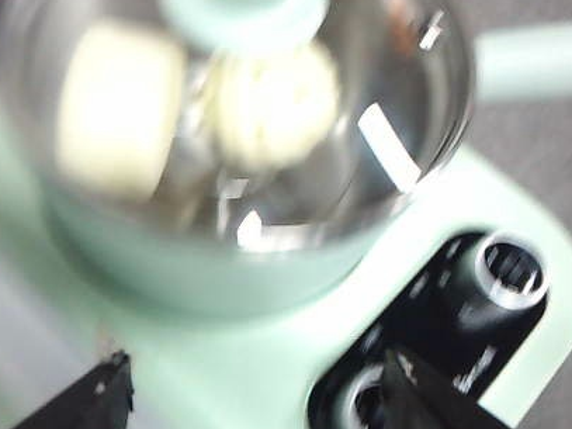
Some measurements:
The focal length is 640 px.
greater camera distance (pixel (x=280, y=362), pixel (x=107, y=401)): pixel (x=280, y=362)
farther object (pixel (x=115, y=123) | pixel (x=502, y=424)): pixel (x=115, y=123)
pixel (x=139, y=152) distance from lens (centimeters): 21
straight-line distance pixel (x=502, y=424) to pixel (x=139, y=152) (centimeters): 15
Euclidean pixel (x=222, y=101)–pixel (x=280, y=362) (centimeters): 10
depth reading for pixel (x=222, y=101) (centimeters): 22
